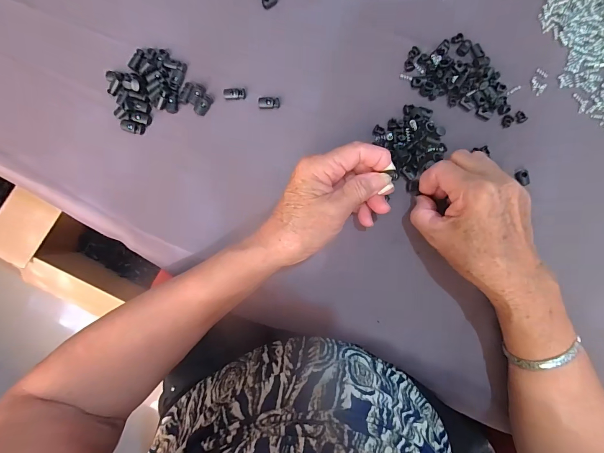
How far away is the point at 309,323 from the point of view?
0.308 metres

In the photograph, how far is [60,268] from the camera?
69.3 cm

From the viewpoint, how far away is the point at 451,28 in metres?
0.334

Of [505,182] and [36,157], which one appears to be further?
[36,157]

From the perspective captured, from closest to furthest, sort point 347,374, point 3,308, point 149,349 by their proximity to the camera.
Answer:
1. point 149,349
2. point 347,374
3. point 3,308

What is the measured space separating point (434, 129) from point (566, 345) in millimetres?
214

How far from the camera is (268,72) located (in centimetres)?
33.6

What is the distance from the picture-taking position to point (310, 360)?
1.015 feet

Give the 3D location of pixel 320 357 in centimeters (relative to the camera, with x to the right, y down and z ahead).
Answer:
(2.0, 13.3, 31.6)

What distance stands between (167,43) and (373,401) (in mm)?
409

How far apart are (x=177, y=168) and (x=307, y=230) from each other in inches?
6.47

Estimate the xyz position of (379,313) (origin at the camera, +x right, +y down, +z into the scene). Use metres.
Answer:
(0.075, 0.084, 0.295)

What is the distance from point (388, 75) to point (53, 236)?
2.334ft

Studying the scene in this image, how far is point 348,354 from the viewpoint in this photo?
32.0 centimetres

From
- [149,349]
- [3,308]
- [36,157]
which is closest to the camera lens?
[149,349]

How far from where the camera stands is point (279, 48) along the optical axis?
0.340 m

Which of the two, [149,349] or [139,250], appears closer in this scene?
[149,349]

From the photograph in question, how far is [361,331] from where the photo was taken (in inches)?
11.58

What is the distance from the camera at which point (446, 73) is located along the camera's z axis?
12.68 inches

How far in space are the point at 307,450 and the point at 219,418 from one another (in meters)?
0.094

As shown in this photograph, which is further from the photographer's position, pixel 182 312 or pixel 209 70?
pixel 209 70

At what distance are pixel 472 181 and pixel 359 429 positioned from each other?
0.744 ft

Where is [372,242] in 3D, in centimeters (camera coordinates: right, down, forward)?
(7.1, 1.7, 30.8)
